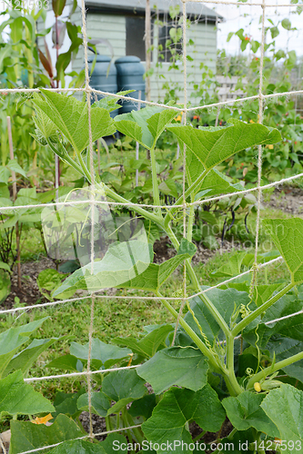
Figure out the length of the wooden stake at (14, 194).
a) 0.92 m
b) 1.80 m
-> a)
